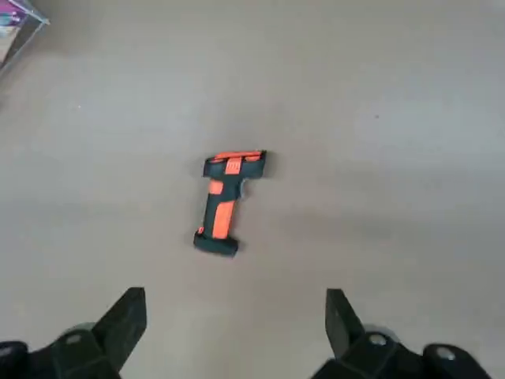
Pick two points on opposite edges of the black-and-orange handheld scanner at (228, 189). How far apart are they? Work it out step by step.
Physical size ≈ 18.1 cm
Endpoints: (215, 252), (237, 151)
Apparent size = √((237 − 215)² + (252 − 151)²) = 103 px
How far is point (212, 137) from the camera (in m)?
0.534
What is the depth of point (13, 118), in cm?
53.2
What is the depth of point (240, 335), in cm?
59.5
